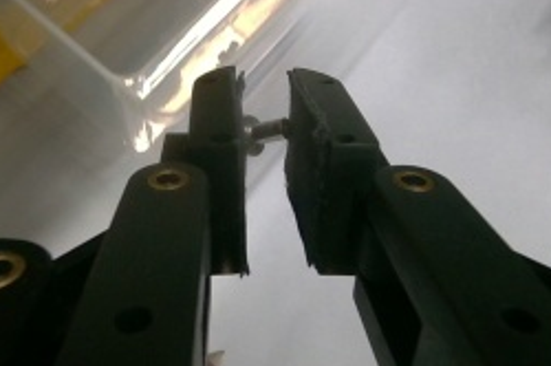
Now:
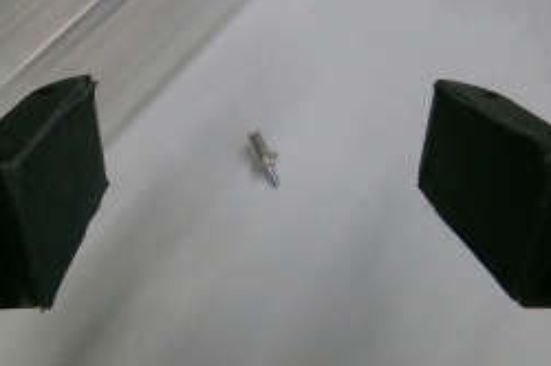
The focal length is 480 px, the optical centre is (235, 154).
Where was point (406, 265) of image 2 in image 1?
hidden
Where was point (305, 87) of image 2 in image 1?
hidden
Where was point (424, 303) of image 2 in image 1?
hidden
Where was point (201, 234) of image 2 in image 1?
[295, 291]
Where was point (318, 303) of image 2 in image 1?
hidden
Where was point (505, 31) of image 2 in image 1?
[519, 122]
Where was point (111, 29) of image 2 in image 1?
hidden
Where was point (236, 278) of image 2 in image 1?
[322, 324]
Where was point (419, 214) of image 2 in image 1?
hidden
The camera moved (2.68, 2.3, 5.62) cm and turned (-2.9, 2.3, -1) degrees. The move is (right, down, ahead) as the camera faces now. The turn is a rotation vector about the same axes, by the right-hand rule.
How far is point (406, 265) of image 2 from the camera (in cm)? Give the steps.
Same point in image 1: hidden, so can't triangulate
Depth ≈ 15.9 cm
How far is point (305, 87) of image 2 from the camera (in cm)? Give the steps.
Same point in image 1: hidden, so can't triangulate
Depth ≈ 16.9 cm
